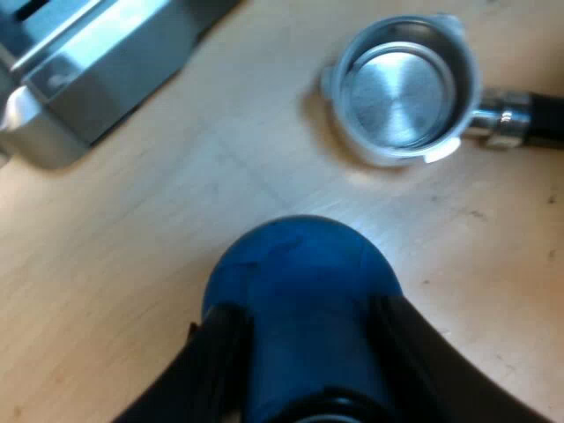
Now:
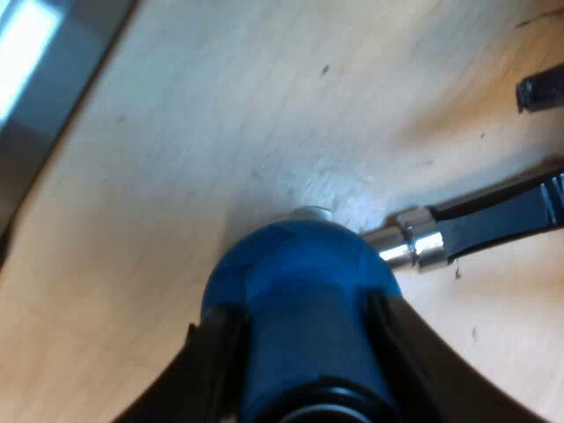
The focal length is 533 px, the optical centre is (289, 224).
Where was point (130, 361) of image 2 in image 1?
[264, 185]
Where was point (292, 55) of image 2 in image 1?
out of view
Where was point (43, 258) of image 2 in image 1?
[223, 79]
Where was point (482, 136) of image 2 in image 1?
out of view
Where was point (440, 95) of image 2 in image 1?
out of view
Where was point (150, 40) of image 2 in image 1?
out of view
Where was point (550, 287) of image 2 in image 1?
out of view
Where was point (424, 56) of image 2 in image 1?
out of view
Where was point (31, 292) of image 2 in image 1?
[204, 102]
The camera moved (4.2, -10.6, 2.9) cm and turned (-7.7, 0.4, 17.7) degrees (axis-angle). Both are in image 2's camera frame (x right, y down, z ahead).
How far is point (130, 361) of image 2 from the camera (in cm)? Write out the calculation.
Same point in image 1: (264, 185)
Lens distortion: small
Corrected for the turn = (264, 185) rotated by (7.7, -0.4, -17.7) degrees = (238, 123)
Disparity in y = 123 - 361 = -238 px
Pixels from centre = 123 - 224 = -101 px
Depth = (focal length * move down - pixels from centre * move ahead) / disparity = (533 * (-10.6) - (-101) * 2.9) / (-238) = (-5649.8 - (-292.9)) / (-238) = -5356.9 / (-238) = 22.5 cm
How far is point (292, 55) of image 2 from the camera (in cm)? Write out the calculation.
Same point in image 1: out of view, so can't triangulate
Depth: about 22.9 cm
